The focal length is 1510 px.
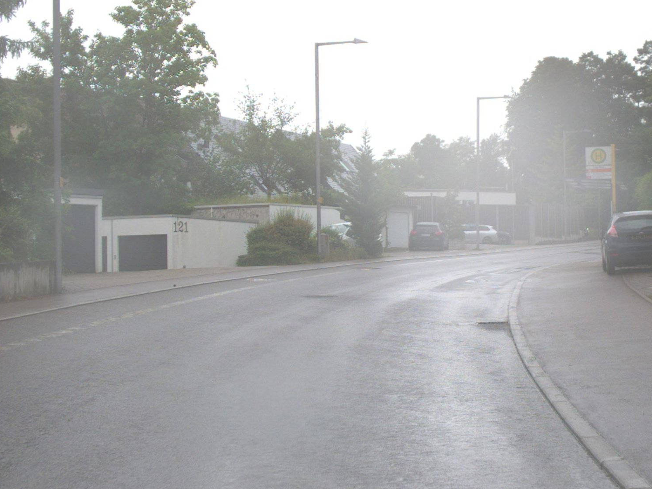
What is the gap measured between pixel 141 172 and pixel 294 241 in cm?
1323

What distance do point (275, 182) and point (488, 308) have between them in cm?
4788

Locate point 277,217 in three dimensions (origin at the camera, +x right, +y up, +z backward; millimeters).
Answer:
(-2031, 1120, -62819)

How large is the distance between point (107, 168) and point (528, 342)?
5101cm

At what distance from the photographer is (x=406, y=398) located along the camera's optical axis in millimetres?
13864

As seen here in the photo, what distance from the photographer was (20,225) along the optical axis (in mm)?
28006

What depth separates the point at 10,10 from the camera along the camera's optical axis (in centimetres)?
3043

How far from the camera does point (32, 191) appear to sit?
31.3m

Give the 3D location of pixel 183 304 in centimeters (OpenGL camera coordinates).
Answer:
(-266, -110, -2809)

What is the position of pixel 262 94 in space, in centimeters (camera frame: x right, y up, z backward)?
(-313, 731, -7405)

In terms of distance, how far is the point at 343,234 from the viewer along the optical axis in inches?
2309

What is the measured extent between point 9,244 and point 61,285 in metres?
2.09

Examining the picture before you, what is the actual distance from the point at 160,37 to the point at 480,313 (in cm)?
3944

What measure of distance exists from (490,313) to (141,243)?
3444cm

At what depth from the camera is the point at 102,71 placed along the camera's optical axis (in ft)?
211

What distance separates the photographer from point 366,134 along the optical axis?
76.4 meters

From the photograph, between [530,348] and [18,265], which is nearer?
[530,348]

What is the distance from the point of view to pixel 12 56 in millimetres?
32634

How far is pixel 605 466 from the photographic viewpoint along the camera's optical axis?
32.3 ft

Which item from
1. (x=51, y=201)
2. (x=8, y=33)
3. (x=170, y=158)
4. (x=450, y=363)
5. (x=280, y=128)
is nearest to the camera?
(x=450, y=363)

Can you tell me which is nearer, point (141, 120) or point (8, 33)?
point (8, 33)

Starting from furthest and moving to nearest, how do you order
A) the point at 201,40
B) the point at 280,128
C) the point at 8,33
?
1. the point at 280,128
2. the point at 201,40
3. the point at 8,33

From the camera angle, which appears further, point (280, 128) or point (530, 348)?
point (280, 128)
